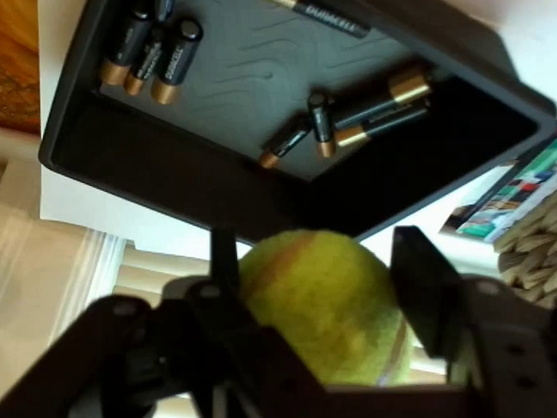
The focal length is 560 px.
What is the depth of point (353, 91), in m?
0.273
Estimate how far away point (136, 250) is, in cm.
47.2
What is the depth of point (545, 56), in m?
0.243
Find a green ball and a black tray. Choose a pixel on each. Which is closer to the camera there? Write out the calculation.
Green ball: pixel (316, 284), depth ~ 14.8 cm
Black tray: pixel (169, 156), depth ~ 31.6 cm
Comparison: 14.8 < 31.6
Closer to the camera: green ball
